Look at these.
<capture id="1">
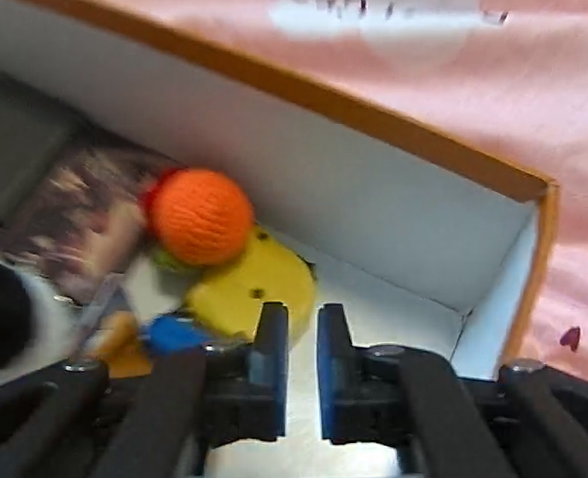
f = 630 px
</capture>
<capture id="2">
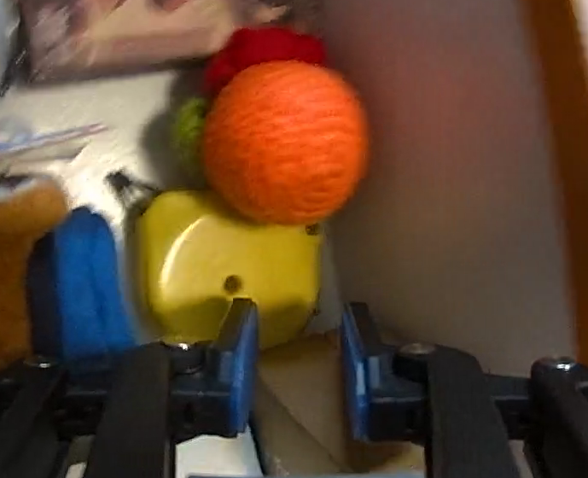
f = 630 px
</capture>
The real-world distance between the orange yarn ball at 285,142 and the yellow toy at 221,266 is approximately five centimetres.
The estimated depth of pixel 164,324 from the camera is twenty centimetres.
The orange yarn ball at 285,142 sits eighteen centimetres from the camera.
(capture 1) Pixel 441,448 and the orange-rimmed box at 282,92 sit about eighteen centimetres from each other.
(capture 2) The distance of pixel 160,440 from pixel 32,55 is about fourteen centimetres.
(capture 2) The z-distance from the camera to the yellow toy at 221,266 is twenty centimetres.
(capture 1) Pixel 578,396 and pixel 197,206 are twenty-one centimetres apart.
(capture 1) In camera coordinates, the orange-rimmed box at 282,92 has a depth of twenty-three centimetres.
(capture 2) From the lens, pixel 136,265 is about twenty centimetres away.
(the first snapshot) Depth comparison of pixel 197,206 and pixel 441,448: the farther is pixel 197,206.
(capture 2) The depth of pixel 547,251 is fourteen centimetres.
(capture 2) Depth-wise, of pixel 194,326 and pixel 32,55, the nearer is pixel 32,55.
